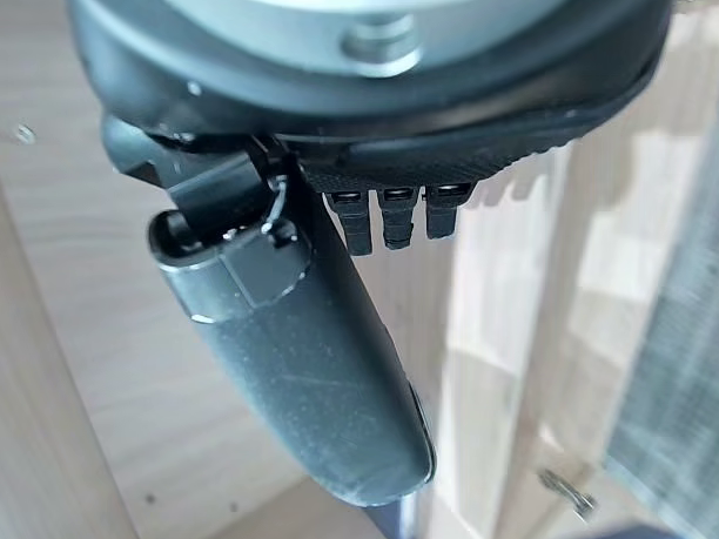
In camera coordinates, the point at [664, 431] has a depth of 64 cm.
The 3D distance between the point at [610, 384] and the point at [664, 431] comes to 14 cm.
The distance separating the point at [255, 294] and the point at [384, 169] is roughly 3 cm.
In the comparison between the point at [384, 169] and the point at [509, 386], the closer to the camera is the point at [384, 169].
